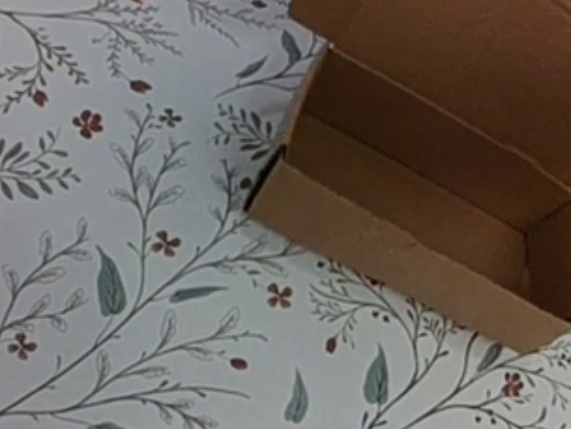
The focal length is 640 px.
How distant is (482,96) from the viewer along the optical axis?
12.89 inches

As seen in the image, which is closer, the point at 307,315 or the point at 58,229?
the point at 58,229

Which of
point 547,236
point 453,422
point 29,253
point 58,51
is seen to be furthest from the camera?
point 547,236

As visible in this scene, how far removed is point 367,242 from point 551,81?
0.425ft

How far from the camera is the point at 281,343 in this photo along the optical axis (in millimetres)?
309

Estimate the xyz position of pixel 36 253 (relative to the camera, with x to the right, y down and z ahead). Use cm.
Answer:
(-11.8, 1.8, 28.8)

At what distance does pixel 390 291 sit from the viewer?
0.34m

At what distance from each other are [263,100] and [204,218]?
89mm

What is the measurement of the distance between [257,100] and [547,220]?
19.3 centimetres

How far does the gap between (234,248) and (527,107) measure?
173 mm

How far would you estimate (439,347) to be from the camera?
1.109 feet

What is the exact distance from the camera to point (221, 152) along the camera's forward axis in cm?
34.8

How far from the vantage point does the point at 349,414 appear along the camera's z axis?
30.3cm

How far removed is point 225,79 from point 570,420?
291 mm

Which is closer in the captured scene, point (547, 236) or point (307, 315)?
point (307, 315)

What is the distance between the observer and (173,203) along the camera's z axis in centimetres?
32.4

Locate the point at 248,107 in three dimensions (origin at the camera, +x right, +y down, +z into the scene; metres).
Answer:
(-0.022, -0.062, 0.367)

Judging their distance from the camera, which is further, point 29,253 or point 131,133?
point 131,133

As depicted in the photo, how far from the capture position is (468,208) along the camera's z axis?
387 millimetres

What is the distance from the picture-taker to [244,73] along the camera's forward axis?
378 millimetres

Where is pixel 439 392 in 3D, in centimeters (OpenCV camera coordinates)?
(8.2, 9.5, 32.5)

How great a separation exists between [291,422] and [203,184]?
0.428 feet

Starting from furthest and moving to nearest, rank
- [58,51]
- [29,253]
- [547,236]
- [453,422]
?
[547,236] → [58,51] → [453,422] → [29,253]
